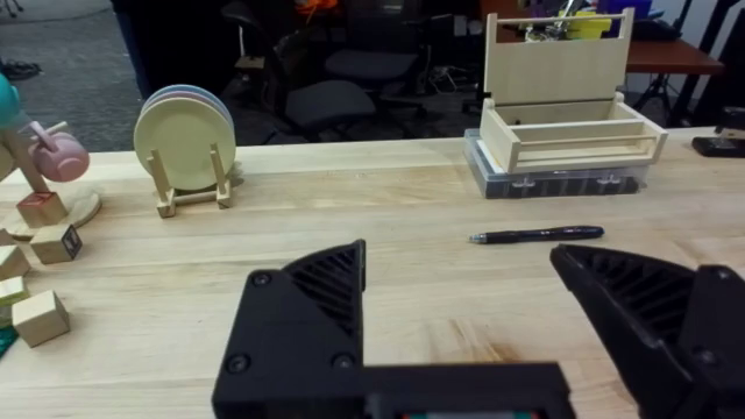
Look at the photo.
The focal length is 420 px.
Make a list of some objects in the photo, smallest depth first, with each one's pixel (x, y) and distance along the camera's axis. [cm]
- wooden block: [38, 319]; 34.6 cm
- wooden block: [52, 244]; 41.8 cm
- black pen: [570, 232]; 43.5 cm
- pink toy cup: [59, 157]; 44.2 cm
- wooden block: [37, 208]; 44.6 cm
- wooden cup stand: [77, 208]; 48.7 cm
- round toy plate: [82, 206]; 49.1 cm
- wooden cup stand: [168, 198]; 49.5 cm
- round toy plate: [183, 130]; 50.2 cm
- wooden toolbox: [555, 105]; 56.4 cm
- black stapler: [729, 142]; 56.8 cm
- black office chair: [309, 111]; 168.2 cm
- black office chair: [383, 48]; 221.3 cm

